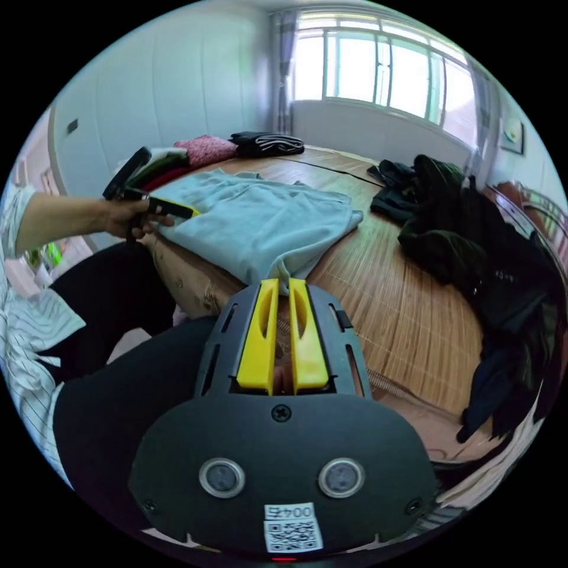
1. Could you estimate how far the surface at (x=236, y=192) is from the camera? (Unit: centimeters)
approx. 32.8 centimeters
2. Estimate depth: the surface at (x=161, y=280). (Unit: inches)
approx. 13.2 inches
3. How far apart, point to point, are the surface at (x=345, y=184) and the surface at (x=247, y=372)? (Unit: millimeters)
approx. 623 millimeters
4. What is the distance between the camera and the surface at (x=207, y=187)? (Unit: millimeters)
approx. 381 millimeters
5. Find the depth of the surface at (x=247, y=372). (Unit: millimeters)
approx. 62 millimeters
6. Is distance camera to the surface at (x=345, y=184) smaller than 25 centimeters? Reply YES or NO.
NO
